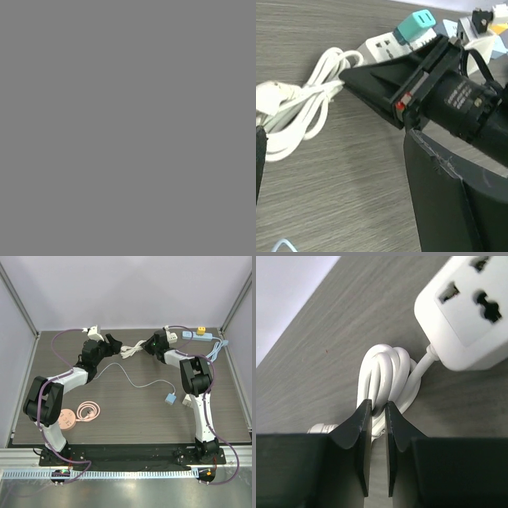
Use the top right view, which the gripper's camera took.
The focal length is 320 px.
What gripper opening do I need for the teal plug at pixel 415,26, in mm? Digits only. 33
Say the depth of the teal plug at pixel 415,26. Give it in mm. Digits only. 457
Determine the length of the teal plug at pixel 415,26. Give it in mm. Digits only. 62
